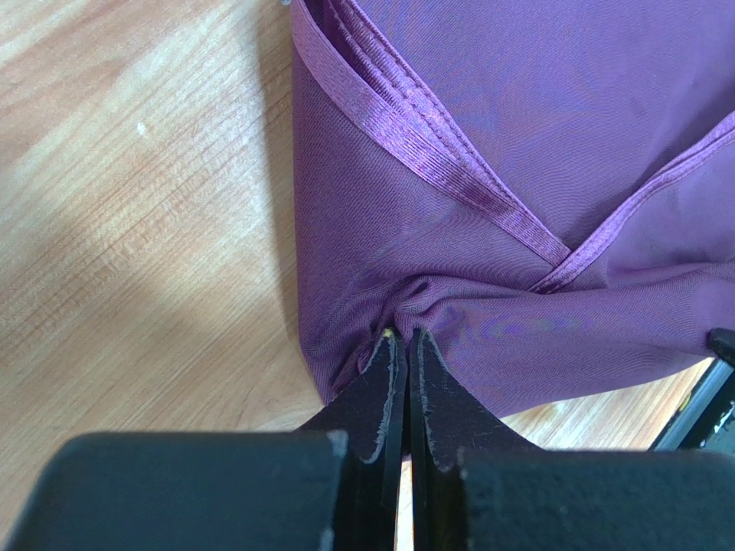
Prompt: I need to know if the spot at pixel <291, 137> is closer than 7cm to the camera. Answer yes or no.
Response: No

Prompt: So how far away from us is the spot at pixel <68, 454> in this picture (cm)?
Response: 3.5cm

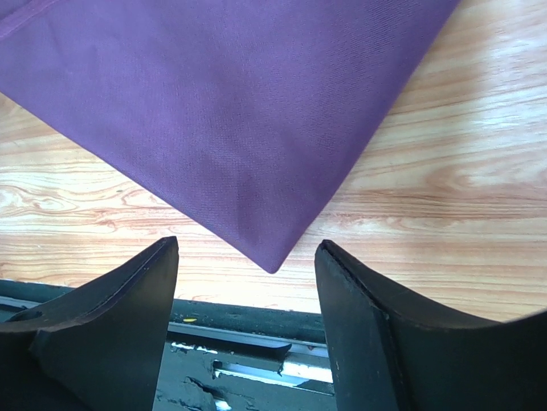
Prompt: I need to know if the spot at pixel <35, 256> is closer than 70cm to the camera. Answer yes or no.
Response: Yes

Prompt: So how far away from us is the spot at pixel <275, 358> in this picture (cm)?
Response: 23.5cm

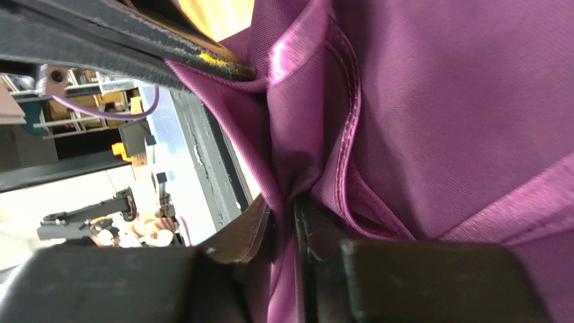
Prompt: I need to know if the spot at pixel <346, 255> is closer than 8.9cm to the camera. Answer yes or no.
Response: Yes

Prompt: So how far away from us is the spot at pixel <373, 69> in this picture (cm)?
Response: 9.9cm

